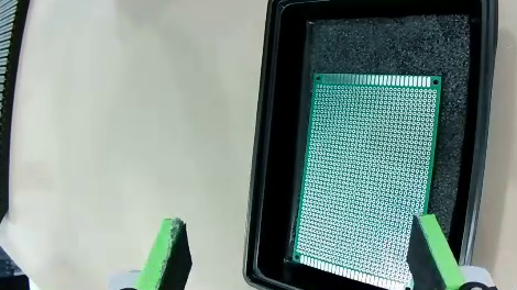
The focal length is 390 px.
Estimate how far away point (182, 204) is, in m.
0.318
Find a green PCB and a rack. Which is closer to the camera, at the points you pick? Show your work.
Green PCB: at (370, 177), depth ≈ 22.2 cm
Rack: at (0, 97), depth ≈ 57.1 cm
Depths: 22.2 < 57.1
Closer: green PCB
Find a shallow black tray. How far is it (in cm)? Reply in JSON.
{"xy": [277, 120], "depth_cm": 24.2}
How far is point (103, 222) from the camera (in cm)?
38.6
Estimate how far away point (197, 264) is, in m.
0.305
